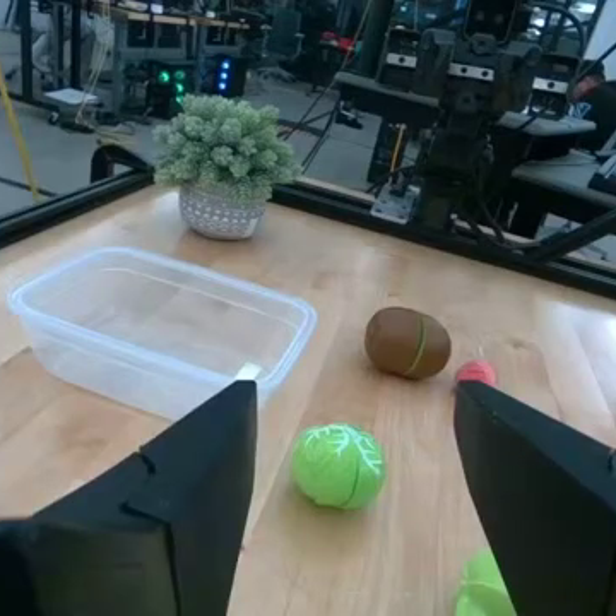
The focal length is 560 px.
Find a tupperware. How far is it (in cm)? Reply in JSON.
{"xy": [165, 325], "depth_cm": 42.0}
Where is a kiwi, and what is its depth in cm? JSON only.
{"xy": [406, 343], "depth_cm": 41.3}
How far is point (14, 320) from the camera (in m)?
0.388
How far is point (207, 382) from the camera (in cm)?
29.8
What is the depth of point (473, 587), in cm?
23.1
